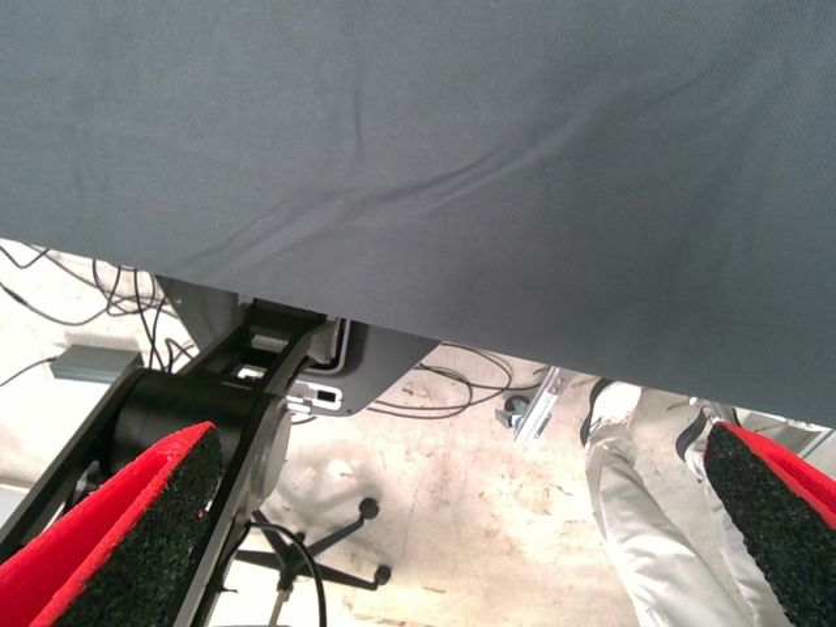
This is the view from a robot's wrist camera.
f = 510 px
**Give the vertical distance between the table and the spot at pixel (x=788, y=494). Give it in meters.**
0.142 meters

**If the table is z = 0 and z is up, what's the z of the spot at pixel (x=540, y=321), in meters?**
0.000 meters

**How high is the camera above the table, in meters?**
0.198 meters

